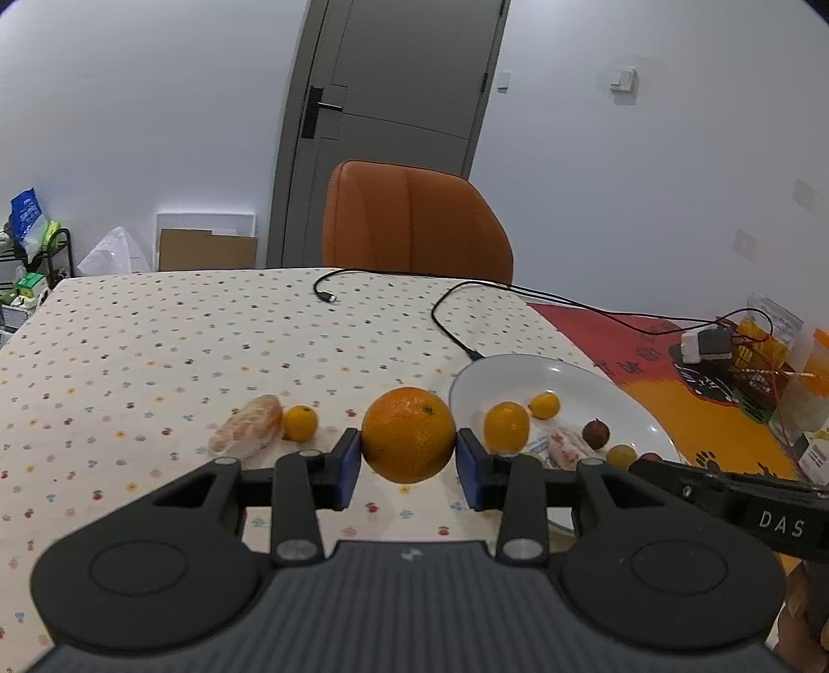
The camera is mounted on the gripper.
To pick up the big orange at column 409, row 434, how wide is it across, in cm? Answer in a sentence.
To grasp the big orange at column 409, row 434, the gripper must open about 3.6 centimeters.

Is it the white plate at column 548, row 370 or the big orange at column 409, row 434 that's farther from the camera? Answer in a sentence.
Ranking the white plate at column 548, row 370 and the big orange at column 409, row 434 by depth, the farther comes out as the white plate.

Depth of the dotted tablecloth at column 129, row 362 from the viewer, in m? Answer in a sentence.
From the lens, the dotted tablecloth at column 129, row 362 is about 0.273 meters away.

